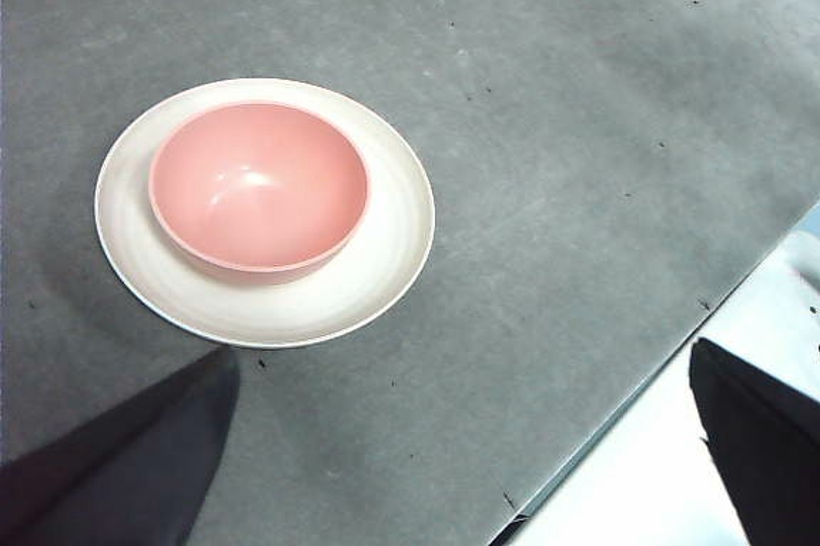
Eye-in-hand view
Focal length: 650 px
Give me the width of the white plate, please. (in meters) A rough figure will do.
0.20

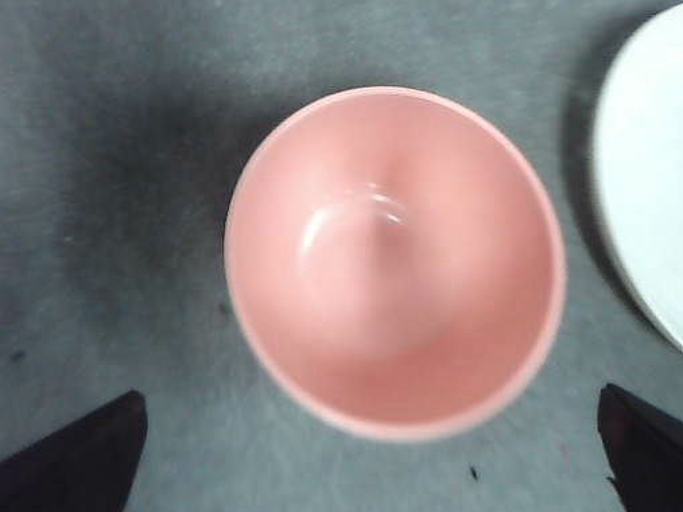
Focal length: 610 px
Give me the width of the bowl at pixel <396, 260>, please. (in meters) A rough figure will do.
0.12

